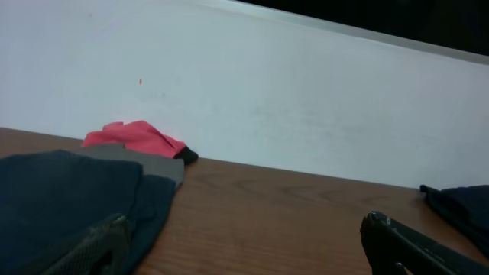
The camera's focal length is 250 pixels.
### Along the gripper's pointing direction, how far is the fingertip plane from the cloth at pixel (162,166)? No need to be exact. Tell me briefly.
About 36 centimetres.

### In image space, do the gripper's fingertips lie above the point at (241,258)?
Yes.

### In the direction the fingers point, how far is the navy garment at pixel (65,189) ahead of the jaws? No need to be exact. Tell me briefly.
23 centimetres from the fingertips.

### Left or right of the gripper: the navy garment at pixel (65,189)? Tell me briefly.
Should be left.

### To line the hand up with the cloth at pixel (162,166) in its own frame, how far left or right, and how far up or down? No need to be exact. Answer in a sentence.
You'd move 17 centimetres to the left and 21 centimetres down.

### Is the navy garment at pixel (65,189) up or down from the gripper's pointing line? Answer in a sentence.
You'd move down.

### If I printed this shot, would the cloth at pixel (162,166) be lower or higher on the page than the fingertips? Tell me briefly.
In the shot, the cloth at pixel (162,166) appears higher than the fingertips.

